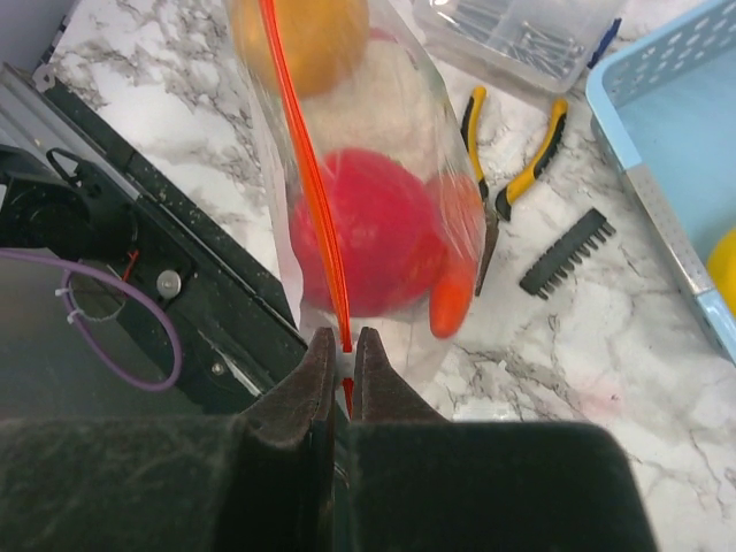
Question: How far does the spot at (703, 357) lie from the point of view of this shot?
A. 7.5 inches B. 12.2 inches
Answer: B. 12.2 inches

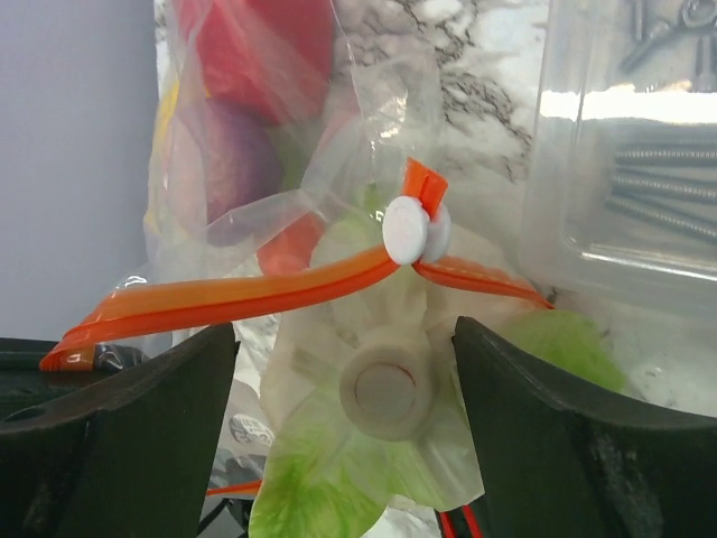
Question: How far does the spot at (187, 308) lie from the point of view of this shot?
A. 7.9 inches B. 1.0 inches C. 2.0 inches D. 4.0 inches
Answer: D. 4.0 inches

